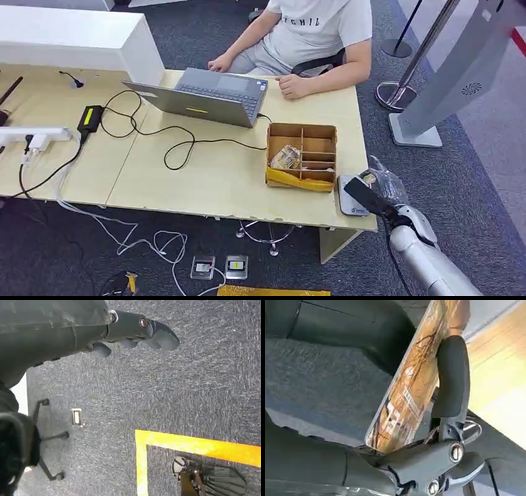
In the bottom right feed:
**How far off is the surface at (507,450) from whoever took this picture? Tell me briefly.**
It's about 2.007 meters away.

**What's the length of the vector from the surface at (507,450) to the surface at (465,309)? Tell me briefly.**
Straight line: 2.085 meters.

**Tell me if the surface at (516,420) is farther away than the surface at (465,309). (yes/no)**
Yes

